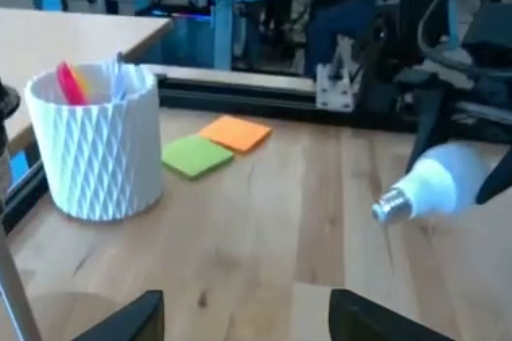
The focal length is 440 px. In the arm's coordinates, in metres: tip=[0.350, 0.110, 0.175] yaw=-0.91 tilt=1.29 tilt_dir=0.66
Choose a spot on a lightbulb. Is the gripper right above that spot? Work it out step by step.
Lightbulb: at (437, 186)
Spot straight below the gripper: below the image
Error right in the image ≈ 0.164 m
Error up in the image ≈ 0.219 m
Image right, in the arm's axes = (cos(yaw), sin(yaw)) = (cos(-0.91), sin(-0.91)) = (0.614, -0.790)
Image up, in the arm's axes = (-sin(yaw), cos(yaw)) = (0.790, 0.614)
Move = error right * image right + error up * image up = 0.164 * (0.614, -0.790) + 0.219 * (0.790, 0.614) = (0.274, 0.005) m
Target = tip + move = (0.350, 0.110) + (0.274, 0.005) = (0.624, 0.115) m
Length of the move = sqrt(0.274^2 + 0.005^2) = 0.274 m
Lined up (within 0.02 m)? 0.274 >= 0.02, so no
